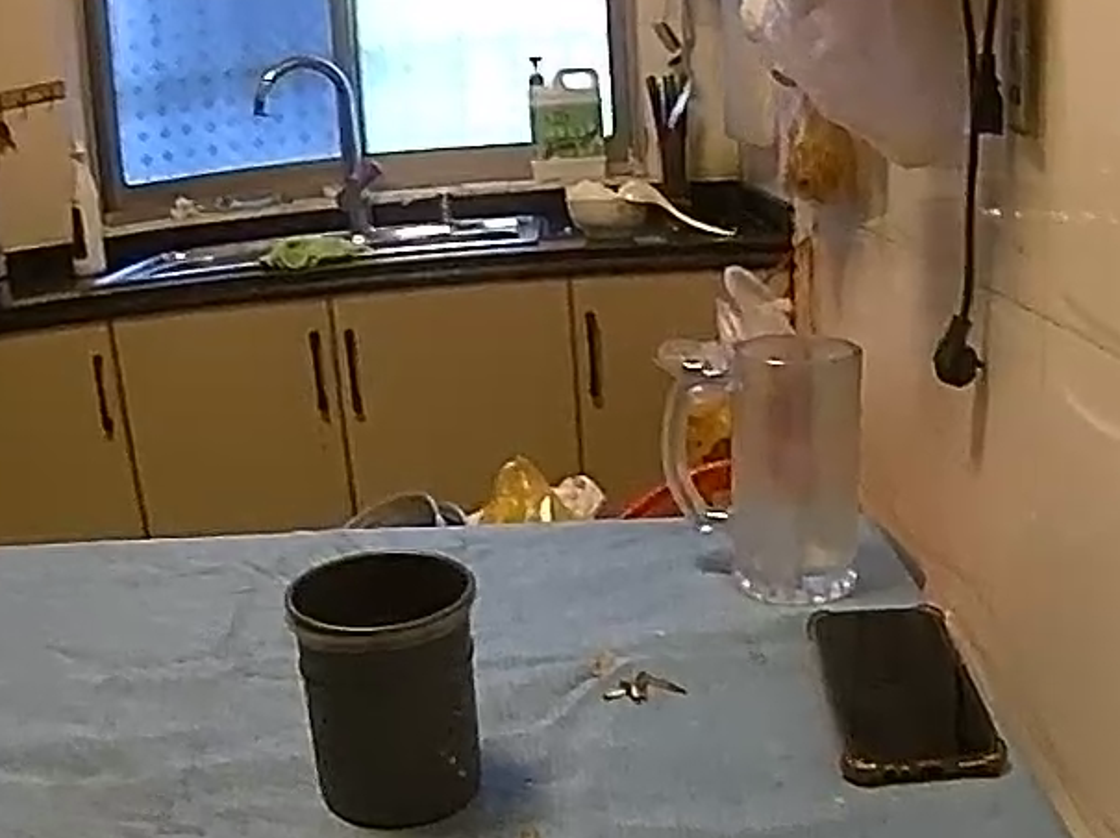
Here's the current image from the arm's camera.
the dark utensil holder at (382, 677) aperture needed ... 7.0 cm
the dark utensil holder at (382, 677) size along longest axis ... 12.5 cm
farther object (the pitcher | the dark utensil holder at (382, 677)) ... the pitcher
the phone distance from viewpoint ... 54.0 cm
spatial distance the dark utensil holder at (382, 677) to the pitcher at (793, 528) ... 30.4 cm
